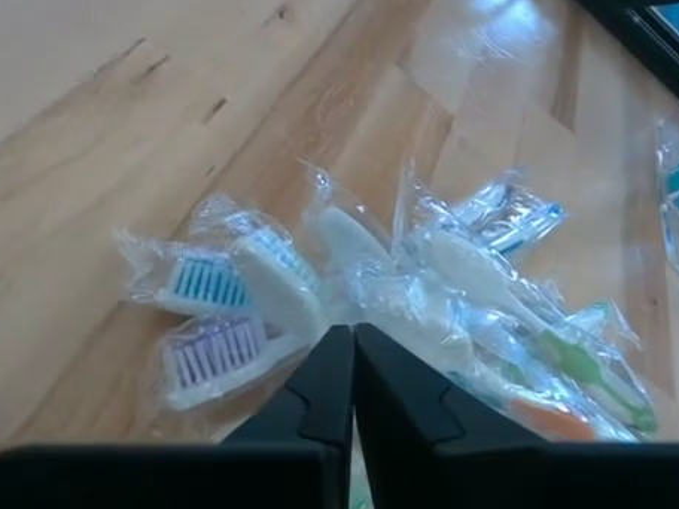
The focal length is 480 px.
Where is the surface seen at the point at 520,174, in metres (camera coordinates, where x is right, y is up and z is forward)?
(0.102, 0.045, 0.280)

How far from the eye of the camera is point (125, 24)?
177mm

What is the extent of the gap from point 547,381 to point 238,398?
0.09 meters

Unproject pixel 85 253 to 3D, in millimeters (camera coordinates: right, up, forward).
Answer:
(-74, 0, 135)

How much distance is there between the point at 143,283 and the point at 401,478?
0.10m

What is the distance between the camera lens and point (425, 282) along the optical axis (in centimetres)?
13.1

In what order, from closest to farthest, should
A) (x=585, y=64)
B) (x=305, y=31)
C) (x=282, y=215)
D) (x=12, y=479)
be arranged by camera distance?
(x=12, y=479) → (x=282, y=215) → (x=305, y=31) → (x=585, y=64)

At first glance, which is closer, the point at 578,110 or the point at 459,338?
the point at 459,338

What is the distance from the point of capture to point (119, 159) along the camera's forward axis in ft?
0.50

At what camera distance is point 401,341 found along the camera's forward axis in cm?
12.2

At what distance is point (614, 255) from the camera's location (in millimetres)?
297

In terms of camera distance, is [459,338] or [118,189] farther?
[118,189]

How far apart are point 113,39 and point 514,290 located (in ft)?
0.54

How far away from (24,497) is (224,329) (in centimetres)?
9.1

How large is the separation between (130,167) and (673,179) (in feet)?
1.28

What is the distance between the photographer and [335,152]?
208mm

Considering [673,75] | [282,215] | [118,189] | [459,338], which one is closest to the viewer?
[459,338]

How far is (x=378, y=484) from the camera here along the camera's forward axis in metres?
0.08

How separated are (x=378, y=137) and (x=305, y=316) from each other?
0.13 metres

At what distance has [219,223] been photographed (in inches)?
6.32

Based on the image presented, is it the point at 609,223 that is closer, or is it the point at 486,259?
the point at 486,259

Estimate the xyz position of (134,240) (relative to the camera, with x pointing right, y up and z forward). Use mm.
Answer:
(-63, 4, 144)

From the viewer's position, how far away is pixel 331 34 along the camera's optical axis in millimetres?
243
